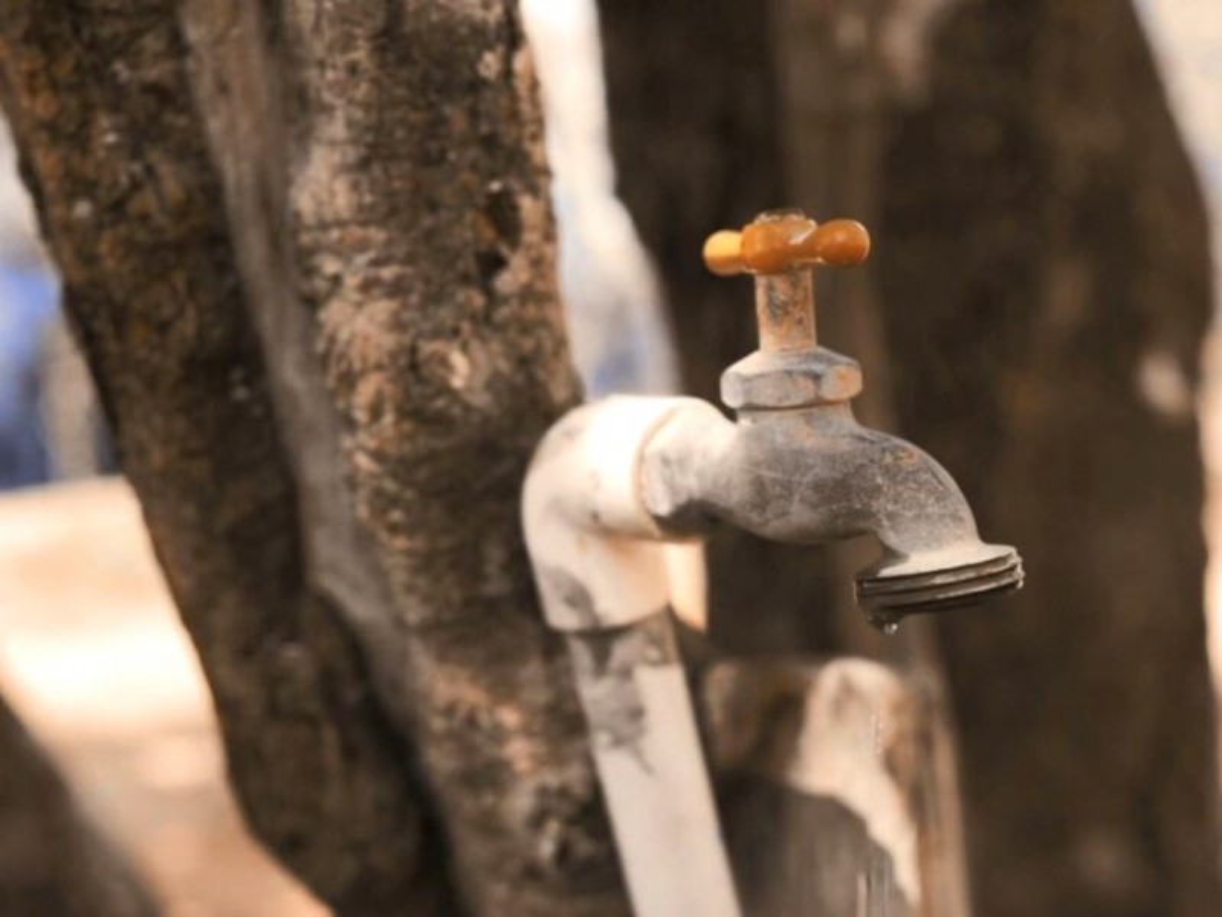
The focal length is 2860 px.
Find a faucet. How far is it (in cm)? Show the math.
Location: (816, 443)
Edge pixels: (706, 245), (923, 609)
Apparent span = √((923 − 706)² + (609 − 245)²) = 424 px
Physical span ≈ 7.8 cm
Distance from the camera = focal length × physical span ÷ apparent span = 2860 × 7.8 ÷ 424 = 52.6 cm
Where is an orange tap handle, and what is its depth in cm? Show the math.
Location: (785, 245)
Edge pixels: (704, 252), (868, 239)
Apparent span = √((868 − 704)² + (252 − 239)²) = 165 px
Physical span ≈ 3.0 cm
Distance from the camera = focal length × physical span ÷ apparent span = 2860 × 3.0 ÷ 165 = 52.0 cm
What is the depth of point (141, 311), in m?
0.614
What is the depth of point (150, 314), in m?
0.616
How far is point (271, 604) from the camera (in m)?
0.652
